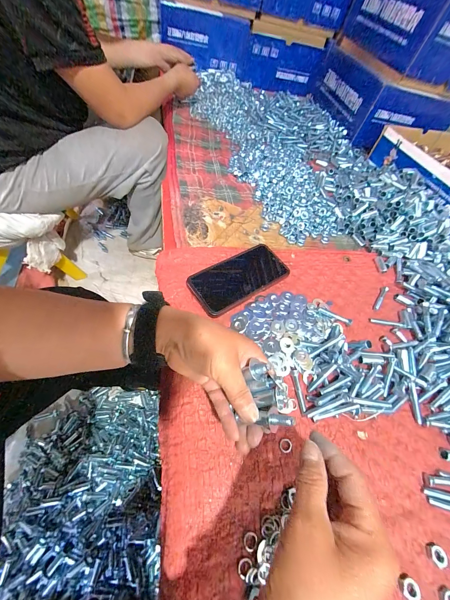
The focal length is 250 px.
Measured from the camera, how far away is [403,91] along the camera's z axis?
28.40 inches

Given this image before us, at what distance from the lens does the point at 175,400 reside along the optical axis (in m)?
0.31

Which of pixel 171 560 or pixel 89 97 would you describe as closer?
pixel 171 560

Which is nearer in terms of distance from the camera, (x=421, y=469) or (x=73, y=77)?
(x=421, y=469)

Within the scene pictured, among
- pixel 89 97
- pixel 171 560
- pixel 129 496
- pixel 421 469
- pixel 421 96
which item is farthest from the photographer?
pixel 421 96

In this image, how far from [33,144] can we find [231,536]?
2.489 feet

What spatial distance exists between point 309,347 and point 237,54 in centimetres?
109.4

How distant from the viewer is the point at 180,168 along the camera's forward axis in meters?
0.56

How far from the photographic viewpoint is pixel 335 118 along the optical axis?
0.86 m

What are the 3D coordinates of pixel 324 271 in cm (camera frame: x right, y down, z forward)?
(18.4, -5.4, 45.9)

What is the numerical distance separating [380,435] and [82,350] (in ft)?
1.21

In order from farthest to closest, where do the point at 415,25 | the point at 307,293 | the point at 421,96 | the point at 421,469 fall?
the point at 421,96
the point at 415,25
the point at 307,293
the point at 421,469

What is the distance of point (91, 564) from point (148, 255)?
2.647ft

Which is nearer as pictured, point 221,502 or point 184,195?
point 221,502

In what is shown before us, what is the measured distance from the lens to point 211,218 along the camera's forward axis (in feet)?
1.56

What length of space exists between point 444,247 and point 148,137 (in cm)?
71.4

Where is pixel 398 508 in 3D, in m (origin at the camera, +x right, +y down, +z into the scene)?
(0.198, 0.237, 0.289)

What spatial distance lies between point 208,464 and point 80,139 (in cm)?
70.5

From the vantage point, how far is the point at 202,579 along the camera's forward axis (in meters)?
0.24

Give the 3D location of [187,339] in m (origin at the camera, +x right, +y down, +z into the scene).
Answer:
(-0.034, 0.036, 0.231)

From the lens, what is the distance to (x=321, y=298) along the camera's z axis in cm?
42.7

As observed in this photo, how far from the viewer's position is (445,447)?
0.33 meters

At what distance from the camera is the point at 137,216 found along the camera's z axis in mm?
812
